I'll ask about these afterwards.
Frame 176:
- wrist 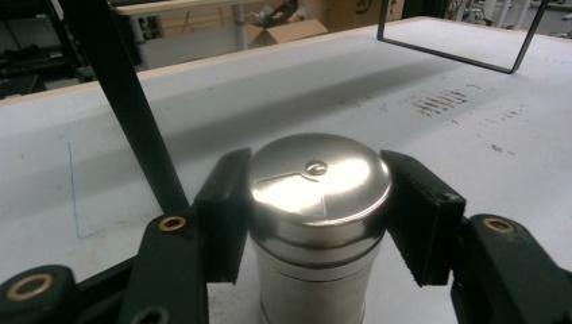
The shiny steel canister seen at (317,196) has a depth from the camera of 72 millimetres.
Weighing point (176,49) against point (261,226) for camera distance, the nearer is point (261,226).
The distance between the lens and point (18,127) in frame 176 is 271 millimetres.
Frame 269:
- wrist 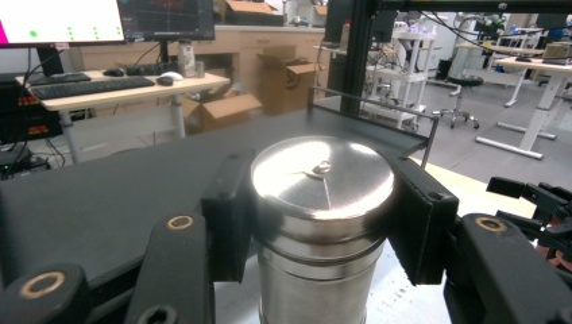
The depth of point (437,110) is 3443 millimetres.
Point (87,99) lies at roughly 1101 millimetres from the camera.
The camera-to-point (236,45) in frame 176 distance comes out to 1771 millimetres.
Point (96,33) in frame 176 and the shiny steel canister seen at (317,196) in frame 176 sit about 103 millimetres from each other.
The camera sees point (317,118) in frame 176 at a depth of 271 millimetres.
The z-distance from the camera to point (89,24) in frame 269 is 1304 millimetres.
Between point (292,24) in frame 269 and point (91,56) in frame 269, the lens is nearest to point (91,56) in frame 269.
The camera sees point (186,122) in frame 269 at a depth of 2405 millimetres.
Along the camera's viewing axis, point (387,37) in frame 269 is 2293 millimetres out.
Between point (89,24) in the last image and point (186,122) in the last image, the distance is 1140 millimetres.
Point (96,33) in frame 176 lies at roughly 108 millimetres from the camera.
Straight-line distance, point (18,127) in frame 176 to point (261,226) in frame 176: 317 millimetres.
